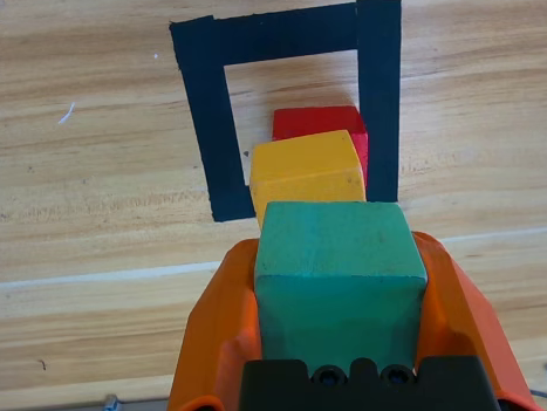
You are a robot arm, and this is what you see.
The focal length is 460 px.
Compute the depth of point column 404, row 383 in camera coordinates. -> 7.4 cm from the camera.
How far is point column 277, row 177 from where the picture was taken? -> Approximately 16.3 cm.
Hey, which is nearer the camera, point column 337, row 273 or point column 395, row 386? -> Point column 395, row 386, I think.
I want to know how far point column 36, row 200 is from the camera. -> I'd say 25.5 cm.
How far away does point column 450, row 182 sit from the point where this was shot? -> 24.5 cm from the camera.
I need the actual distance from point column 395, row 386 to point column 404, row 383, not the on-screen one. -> I'd say 0.4 cm.
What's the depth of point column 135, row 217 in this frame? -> About 25.9 cm from the camera.
